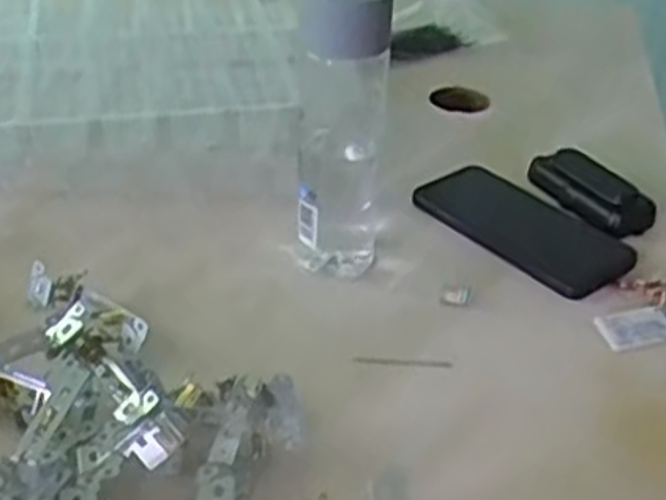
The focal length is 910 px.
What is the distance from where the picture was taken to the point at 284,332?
0.590 metres

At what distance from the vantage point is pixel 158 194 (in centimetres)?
70.5

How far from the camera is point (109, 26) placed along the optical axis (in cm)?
87.6

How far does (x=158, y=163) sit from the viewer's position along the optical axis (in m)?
0.710

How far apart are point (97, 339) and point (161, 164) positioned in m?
0.198

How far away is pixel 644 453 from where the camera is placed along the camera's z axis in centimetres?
51.1

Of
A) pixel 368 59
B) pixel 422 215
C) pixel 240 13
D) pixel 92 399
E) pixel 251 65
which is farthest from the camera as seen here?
pixel 240 13

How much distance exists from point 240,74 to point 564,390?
1.368ft

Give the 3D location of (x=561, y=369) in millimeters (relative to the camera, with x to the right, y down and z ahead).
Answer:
(145, 76, 581)

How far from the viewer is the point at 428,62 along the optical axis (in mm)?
983

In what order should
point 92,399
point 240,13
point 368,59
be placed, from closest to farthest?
point 92,399 < point 368,59 < point 240,13

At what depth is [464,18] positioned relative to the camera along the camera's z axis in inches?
40.68

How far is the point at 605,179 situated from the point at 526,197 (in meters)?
0.064

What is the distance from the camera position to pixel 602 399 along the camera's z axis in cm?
54.9

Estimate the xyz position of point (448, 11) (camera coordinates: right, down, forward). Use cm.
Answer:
(13.2, -27.2, 104.5)

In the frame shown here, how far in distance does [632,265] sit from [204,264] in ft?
1.026

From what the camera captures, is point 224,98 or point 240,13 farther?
point 240,13

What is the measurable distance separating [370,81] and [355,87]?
0.014m

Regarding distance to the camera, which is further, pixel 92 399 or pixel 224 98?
pixel 224 98

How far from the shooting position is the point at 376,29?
1.777 feet

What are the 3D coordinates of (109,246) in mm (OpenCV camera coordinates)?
(-162, -2, 659)

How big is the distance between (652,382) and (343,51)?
27.7 cm

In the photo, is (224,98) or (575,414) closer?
(575,414)
